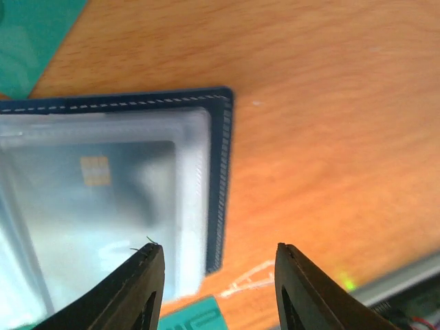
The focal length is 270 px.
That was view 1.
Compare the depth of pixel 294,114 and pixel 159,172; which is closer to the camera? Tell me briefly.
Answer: Pixel 159,172, I think.
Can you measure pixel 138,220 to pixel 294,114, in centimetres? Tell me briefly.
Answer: Around 7.8 centimetres.
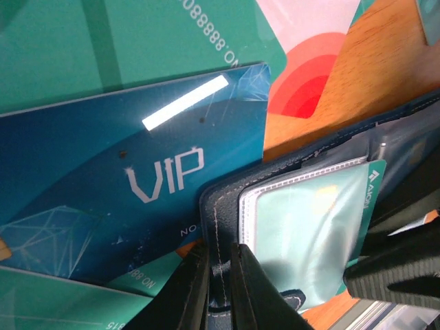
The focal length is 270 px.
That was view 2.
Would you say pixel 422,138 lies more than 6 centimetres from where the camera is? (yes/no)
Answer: Yes.
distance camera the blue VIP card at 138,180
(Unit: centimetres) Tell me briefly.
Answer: 6.6 centimetres from the camera.
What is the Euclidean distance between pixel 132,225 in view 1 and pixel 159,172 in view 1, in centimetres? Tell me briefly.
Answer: The distance is about 2.5 centimetres.
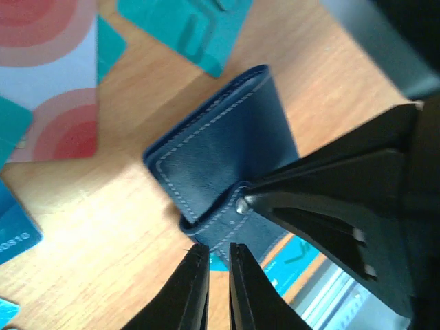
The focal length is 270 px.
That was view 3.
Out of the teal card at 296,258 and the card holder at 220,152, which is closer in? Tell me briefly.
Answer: The card holder, by the look of it.
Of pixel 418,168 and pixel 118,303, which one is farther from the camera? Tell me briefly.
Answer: Pixel 118,303 is farther.
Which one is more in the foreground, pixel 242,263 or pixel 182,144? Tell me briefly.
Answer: Pixel 242,263 sits closer.
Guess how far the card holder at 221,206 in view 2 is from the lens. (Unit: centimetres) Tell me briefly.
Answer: 8.2 centimetres, roughly.
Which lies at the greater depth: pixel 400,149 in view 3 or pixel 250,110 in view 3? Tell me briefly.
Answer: That's pixel 250,110 in view 3.
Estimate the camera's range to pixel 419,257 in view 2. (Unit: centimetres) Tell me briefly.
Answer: That's 10.1 centimetres.
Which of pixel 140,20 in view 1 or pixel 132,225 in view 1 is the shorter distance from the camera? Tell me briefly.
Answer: Pixel 140,20 in view 1, I think.
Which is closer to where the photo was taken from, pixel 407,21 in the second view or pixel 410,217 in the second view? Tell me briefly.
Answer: Pixel 407,21 in the second view is closer.
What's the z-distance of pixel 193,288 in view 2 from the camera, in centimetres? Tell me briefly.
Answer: It's about 6.4 centimetres away.
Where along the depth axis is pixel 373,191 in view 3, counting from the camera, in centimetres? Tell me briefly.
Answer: Maybe 7.4 centimetres.
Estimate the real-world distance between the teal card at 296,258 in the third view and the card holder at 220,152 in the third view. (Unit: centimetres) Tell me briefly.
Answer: Approximately 15.3 centimetres.
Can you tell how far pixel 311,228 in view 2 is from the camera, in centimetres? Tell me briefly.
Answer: Approximately 10.6 centimetres.
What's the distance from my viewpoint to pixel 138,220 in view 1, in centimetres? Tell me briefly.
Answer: The depth is 10.2 centimetres.
